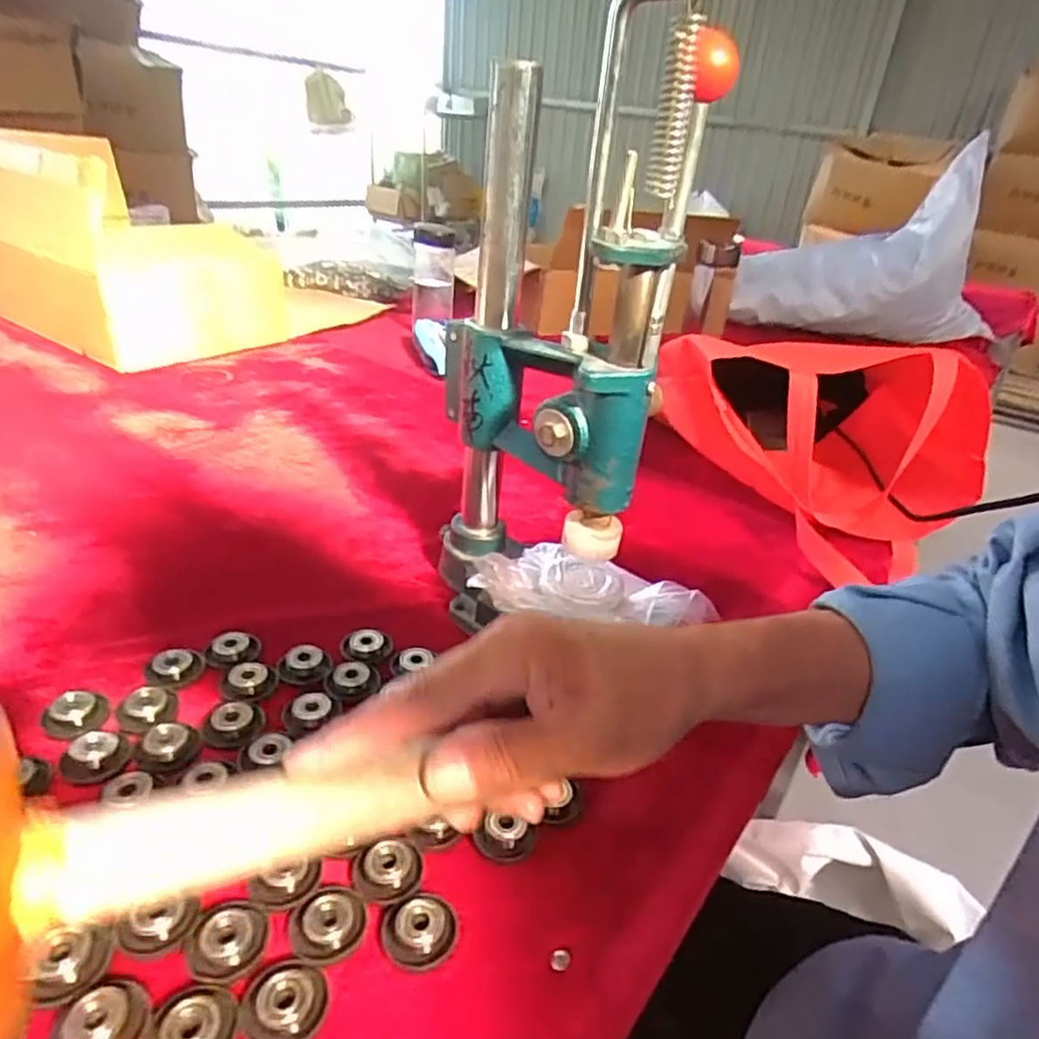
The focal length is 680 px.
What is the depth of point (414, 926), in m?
0.300
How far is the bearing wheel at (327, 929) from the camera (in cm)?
30.0
